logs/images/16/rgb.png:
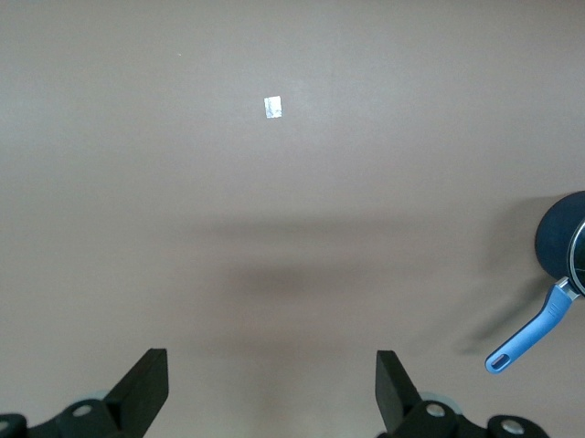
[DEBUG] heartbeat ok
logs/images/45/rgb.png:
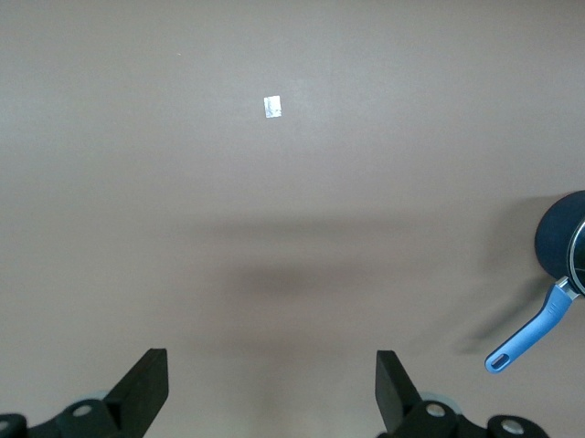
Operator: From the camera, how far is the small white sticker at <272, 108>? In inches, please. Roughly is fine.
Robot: 21
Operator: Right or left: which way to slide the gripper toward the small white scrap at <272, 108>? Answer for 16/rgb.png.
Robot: left
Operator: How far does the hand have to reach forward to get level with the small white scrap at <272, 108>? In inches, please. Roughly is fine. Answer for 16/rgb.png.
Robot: 16
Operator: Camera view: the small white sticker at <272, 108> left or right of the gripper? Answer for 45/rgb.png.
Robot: left
